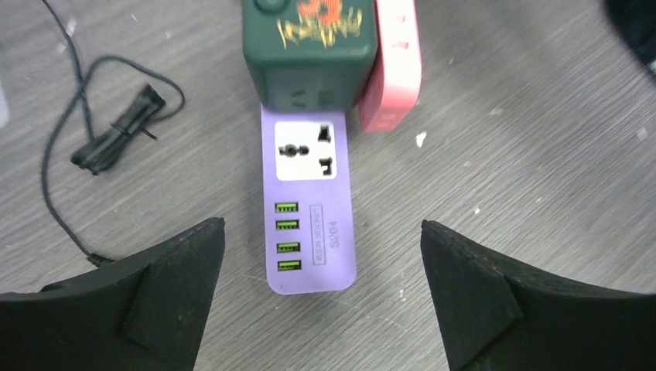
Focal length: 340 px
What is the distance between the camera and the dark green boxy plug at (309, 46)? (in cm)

13.5cm from the camera.

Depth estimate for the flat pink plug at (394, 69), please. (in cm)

About 14.1cm.

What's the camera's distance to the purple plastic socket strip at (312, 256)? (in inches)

The purple plastic socket strip at (312, 256) sits about 7.1in away.

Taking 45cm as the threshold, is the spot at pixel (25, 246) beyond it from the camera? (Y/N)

N

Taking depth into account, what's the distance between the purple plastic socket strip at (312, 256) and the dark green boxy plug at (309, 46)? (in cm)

About 10.4cm, straight-line.

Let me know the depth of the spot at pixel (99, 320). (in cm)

It's roughly 6.8cm from the lens.

